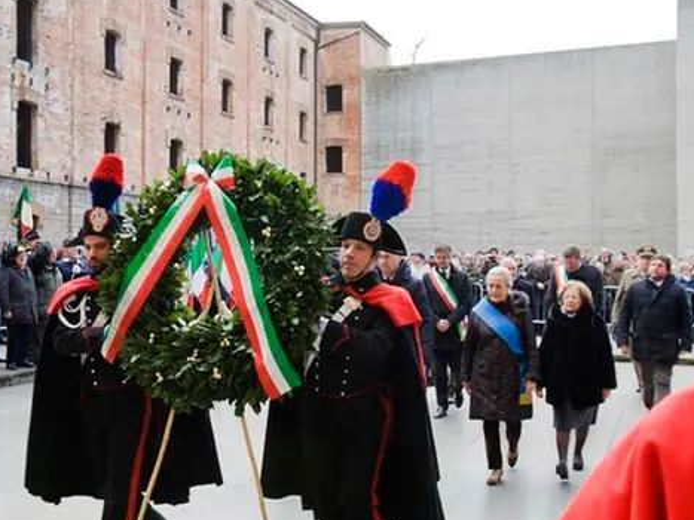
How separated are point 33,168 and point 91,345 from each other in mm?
21530

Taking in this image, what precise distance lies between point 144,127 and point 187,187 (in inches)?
1041

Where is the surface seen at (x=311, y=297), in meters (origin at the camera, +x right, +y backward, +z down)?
(-0.19, -4.66, 0.21)

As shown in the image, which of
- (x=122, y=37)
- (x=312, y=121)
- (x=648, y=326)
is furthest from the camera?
(x=312, y=121)

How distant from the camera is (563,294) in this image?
27.4ft

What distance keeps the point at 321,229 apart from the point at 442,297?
24.0ft

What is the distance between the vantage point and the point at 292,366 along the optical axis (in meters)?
4.57

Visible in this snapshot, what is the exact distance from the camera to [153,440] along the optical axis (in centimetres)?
502

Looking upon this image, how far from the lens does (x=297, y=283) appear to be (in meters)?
4.66

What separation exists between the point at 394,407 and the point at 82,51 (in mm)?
24802

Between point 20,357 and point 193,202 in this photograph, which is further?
point 20,357

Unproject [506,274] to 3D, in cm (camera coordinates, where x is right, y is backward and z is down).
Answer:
(147, -823, 14)

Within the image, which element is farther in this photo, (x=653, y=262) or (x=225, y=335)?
(x=653, y=262)

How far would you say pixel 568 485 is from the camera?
25.6ft

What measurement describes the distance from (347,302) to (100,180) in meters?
1.78

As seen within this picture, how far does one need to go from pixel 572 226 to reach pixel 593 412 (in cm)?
2743

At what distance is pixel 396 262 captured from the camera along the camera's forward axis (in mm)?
8933

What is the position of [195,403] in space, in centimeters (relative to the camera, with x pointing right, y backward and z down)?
(-81, -456, 77)

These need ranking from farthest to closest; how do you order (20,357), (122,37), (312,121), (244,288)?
(312,121), (122,37), (20,357), (244,288)

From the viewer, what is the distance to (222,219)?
4.73 metres

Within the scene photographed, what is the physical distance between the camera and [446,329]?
1115cm

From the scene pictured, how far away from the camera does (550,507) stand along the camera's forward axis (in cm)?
704

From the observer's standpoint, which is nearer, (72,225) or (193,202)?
(193,202)
